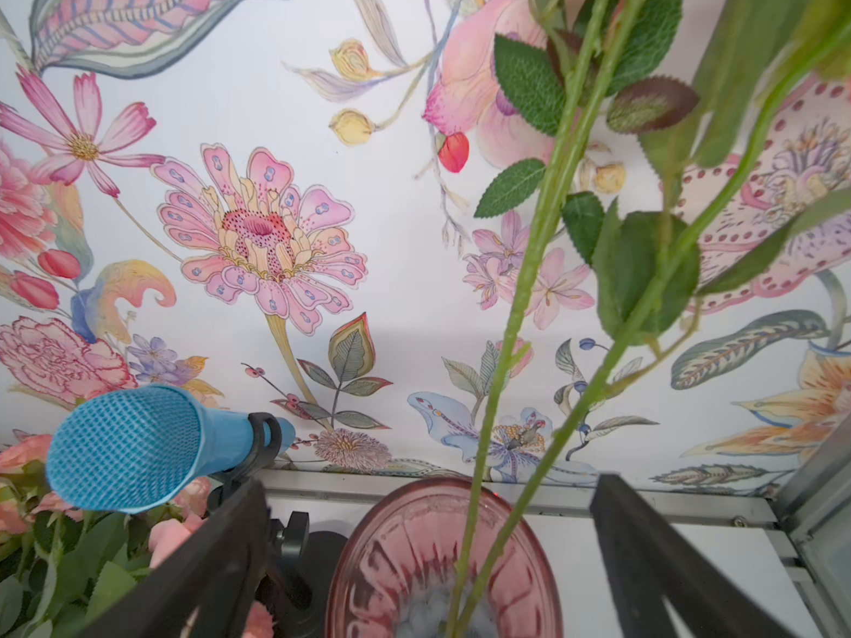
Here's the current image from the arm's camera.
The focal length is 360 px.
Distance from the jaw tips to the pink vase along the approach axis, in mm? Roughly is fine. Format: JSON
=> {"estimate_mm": 43}
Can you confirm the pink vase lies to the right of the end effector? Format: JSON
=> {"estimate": false}
